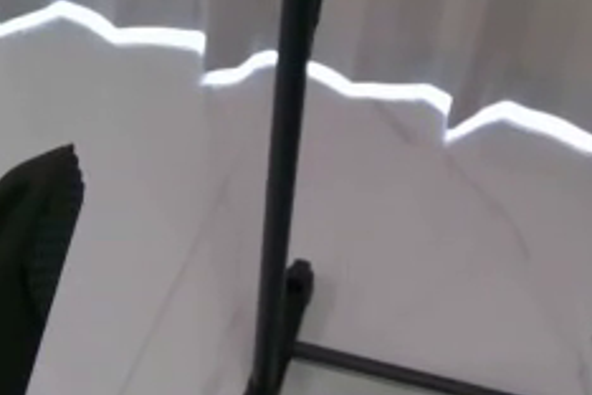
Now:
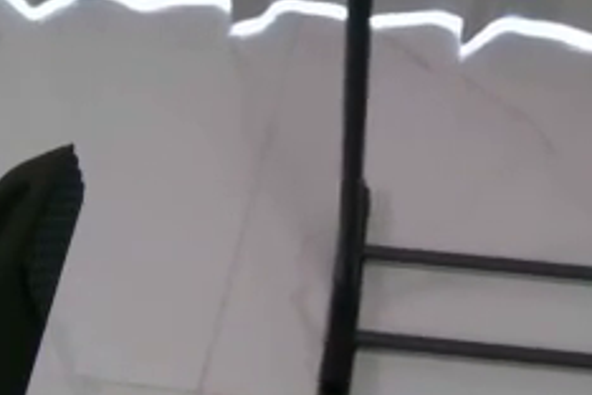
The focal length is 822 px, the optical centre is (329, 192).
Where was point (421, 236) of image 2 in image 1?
[360, 339]
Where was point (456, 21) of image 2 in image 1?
[446, 99]
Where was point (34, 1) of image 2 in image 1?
[1, 16]
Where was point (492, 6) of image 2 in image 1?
[487, 88]
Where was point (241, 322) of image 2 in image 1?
out of view
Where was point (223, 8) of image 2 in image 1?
[198, 52]
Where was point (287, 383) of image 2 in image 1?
out of view
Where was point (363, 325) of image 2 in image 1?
out of view
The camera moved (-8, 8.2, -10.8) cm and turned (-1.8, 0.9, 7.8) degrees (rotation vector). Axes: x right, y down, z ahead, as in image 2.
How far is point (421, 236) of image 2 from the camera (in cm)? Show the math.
Same point in image 1: (360, 339)
Lens distortion: small
With the camera's turn undone = (360, 339) rotated by (1.8, -0.9, -7.8) degrees = (365, 308)
Shift in y = 308 − 236 = 72 px
Pixels from centre = 308 − 192 = 116 px
Depth = (focal length × move down − pixels from centre × move ahead) / shift = (822 × 8.2 − 116 × (-10.8)) / 72 = (6740.4 − (-1252.8)) / 72 = 7993.2 / 72 = 111.0 cm
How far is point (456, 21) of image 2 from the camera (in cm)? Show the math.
Same point in image 1: (446, 99)
Lens distortion: small
With the camera's turn undone = (446, 99) rotated by (1.8, -0.9, -7.8) degrees = (418, 59)
Shift in x = 418 − 456 = -38 px
Pixels from centre = 418 − 329 = 89 px
Depth = (focal length × move right − pixels from centre × move ahead) / shift = (822 × (-8) − 89 × (-10.8)) / (-38) = (-6576 − (-961.2)) / (-38) = -5614.8 / (-38) = 147.8 cm
